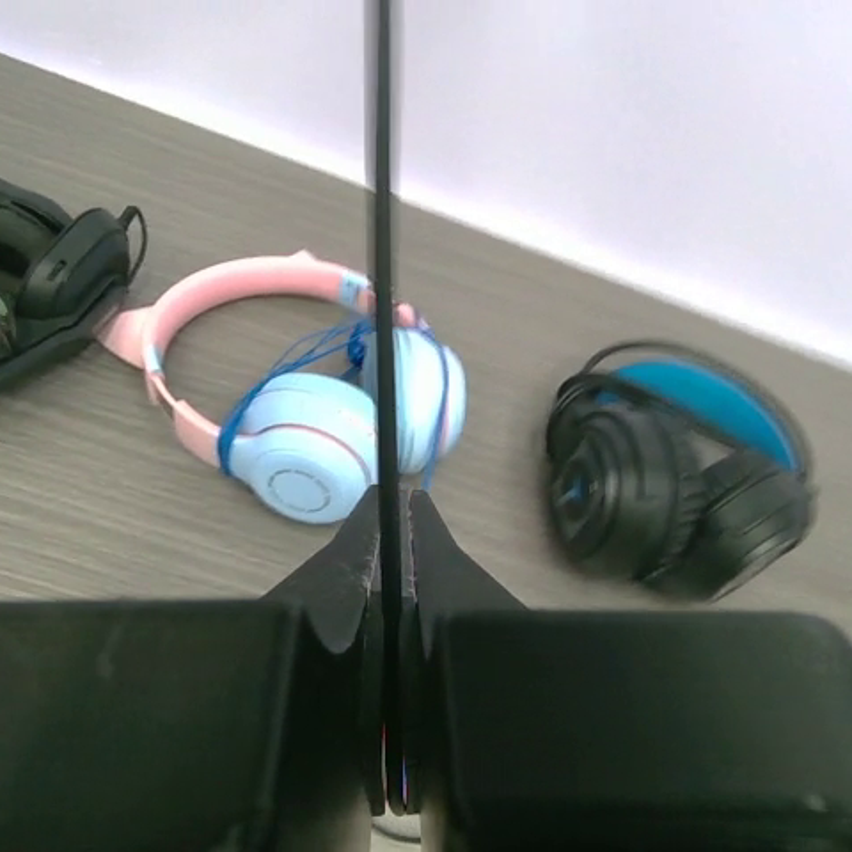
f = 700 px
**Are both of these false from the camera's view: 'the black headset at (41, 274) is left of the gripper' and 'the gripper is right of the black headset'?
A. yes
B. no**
B.

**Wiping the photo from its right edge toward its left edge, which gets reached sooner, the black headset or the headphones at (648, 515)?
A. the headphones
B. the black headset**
A.

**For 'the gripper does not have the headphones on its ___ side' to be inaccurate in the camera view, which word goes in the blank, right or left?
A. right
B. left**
A.

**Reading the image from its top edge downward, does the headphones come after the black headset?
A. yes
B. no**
A.

